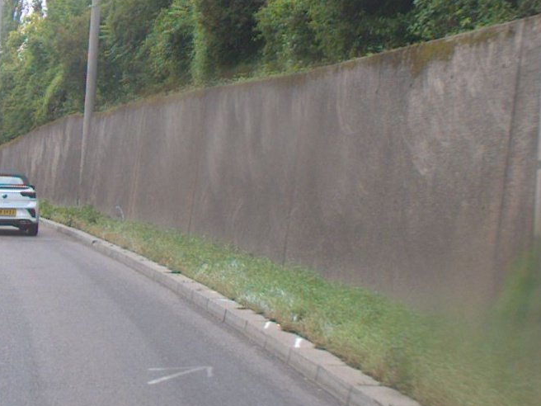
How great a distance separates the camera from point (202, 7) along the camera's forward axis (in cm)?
3113

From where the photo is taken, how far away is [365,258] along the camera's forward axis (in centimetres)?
1474

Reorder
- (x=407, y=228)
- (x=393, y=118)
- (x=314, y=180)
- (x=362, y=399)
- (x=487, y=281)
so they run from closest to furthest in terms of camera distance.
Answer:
(x=362, y=399) → (x=487, y=281) → (x=407, y=228) → (x=393, y=118) → (x=314, y=180)

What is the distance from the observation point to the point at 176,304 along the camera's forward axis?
1572 cm

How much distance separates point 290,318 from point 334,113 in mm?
4843

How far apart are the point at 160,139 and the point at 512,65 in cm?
1985

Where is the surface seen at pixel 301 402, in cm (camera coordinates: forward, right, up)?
(921, 20, -130)

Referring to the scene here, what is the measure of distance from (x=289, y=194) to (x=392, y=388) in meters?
9.85

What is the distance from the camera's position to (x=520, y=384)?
7999mm

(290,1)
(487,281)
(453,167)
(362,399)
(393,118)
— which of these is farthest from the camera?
(290,1)

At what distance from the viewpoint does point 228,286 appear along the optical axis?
16.3 m

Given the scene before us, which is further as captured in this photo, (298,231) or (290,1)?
(290,1)

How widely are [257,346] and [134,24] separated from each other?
29.9 meters

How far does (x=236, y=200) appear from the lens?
2222 cm

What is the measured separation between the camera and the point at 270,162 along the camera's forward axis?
20.2 meters

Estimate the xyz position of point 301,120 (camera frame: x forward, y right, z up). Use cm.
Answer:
(1880, 43, 111)

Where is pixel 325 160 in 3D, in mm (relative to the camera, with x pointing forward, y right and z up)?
(17160, 693, 520)

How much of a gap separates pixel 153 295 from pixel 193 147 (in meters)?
10.2

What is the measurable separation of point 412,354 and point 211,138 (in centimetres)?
1637

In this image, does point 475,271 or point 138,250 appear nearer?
point 475,271

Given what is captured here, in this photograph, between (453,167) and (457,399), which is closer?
(457,399)

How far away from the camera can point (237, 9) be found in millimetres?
28827

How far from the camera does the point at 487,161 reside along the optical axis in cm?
1155
